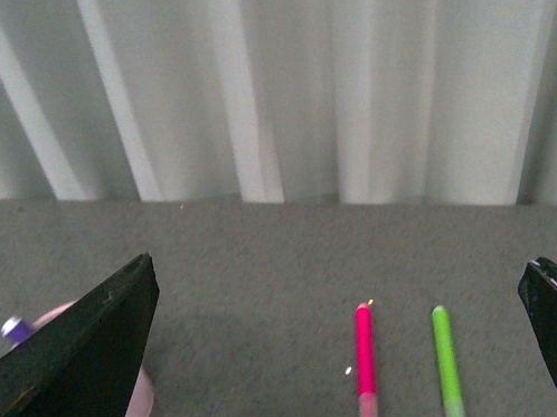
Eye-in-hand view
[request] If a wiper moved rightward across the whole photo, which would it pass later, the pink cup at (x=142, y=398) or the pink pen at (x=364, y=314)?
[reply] The pink pen.
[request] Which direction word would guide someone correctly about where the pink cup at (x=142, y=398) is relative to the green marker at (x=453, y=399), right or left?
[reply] Left.
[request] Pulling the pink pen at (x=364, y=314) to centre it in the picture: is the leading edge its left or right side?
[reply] Left.
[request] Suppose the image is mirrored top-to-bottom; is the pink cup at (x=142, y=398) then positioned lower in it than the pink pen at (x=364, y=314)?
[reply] No.
